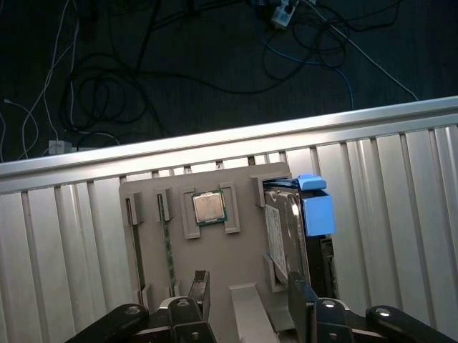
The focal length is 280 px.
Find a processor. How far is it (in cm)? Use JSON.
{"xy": [209, 207], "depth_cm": 32.8}
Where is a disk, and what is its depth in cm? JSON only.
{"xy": [286, 229], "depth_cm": 22.6}
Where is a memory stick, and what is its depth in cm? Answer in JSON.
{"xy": [168, 250], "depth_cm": 32.0}
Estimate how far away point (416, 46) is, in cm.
122.5
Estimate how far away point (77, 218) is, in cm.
34.0
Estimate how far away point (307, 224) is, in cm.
19.1
